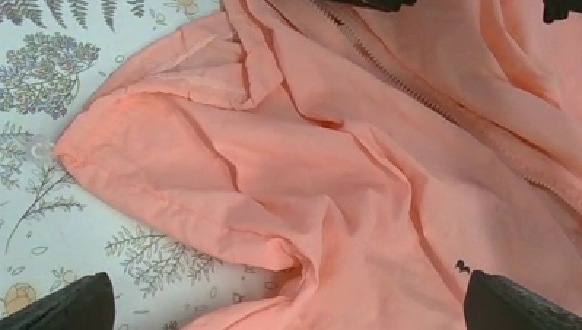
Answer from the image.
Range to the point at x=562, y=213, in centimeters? 50.0
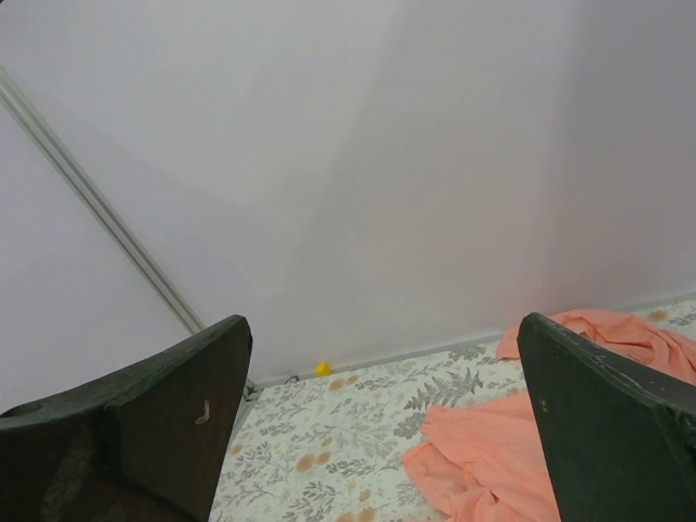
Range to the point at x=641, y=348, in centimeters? 67.4
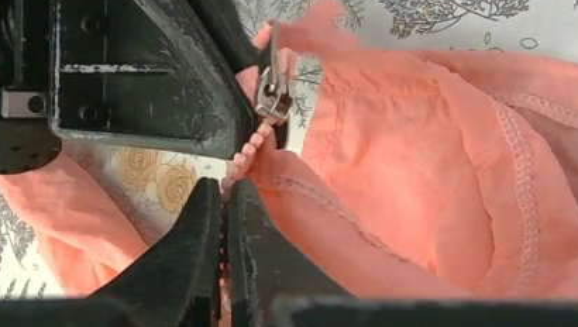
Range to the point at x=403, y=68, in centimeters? 25.0
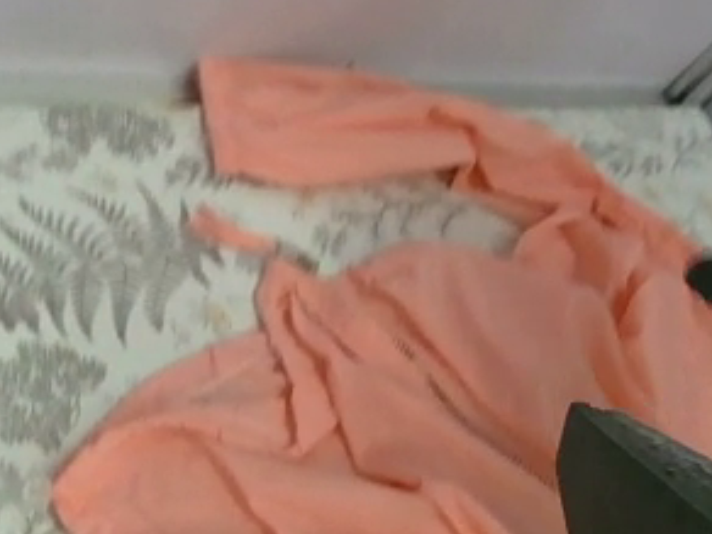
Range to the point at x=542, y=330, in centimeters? 61.6
